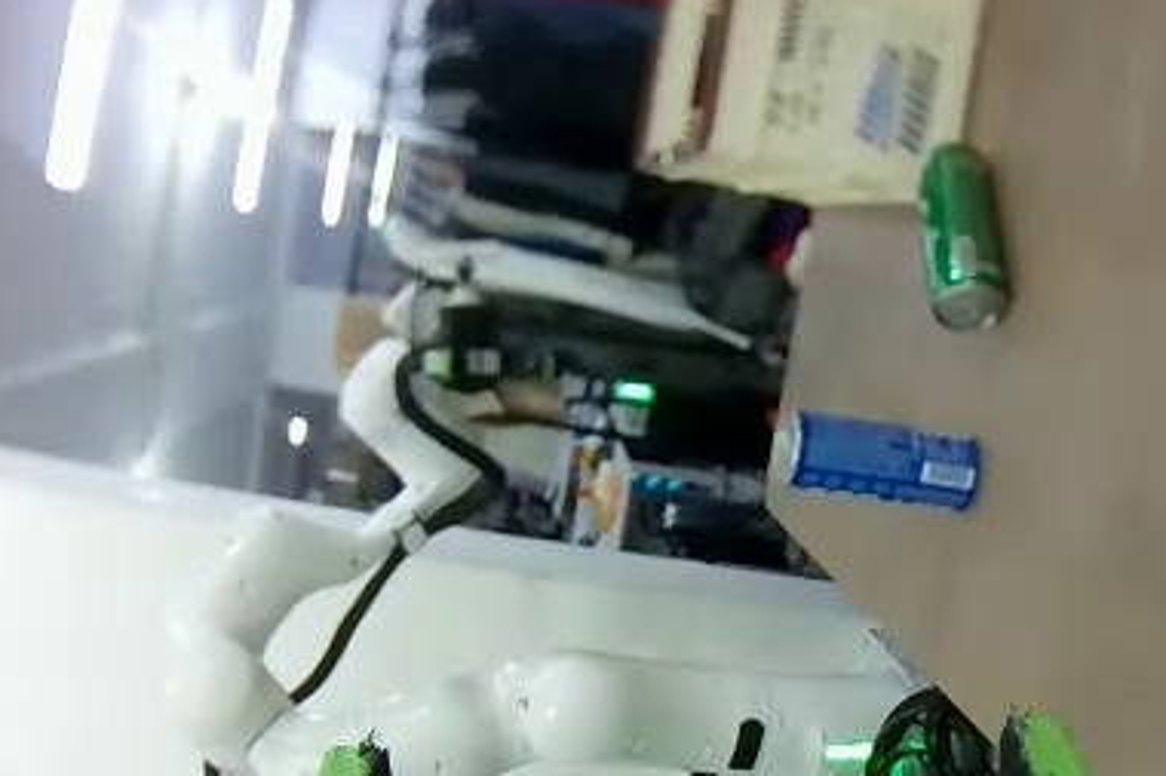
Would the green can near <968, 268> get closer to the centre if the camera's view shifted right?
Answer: yes
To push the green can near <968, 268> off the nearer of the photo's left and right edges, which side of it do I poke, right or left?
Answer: left
